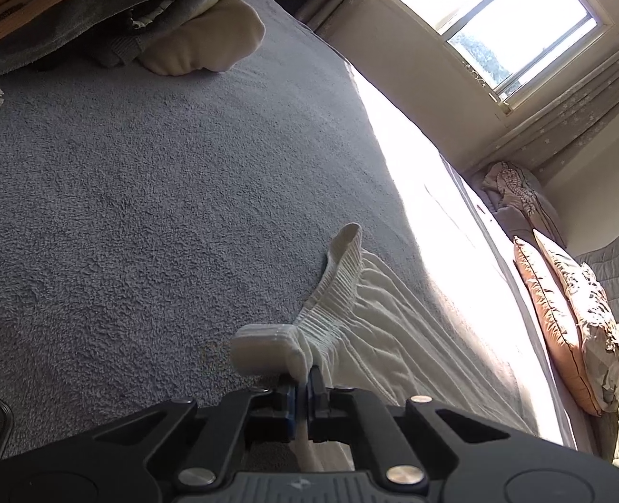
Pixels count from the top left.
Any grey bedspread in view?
Yes
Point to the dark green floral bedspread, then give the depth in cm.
I can't see the dark green floral bedspread here.
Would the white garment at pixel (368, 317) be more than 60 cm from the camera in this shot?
No
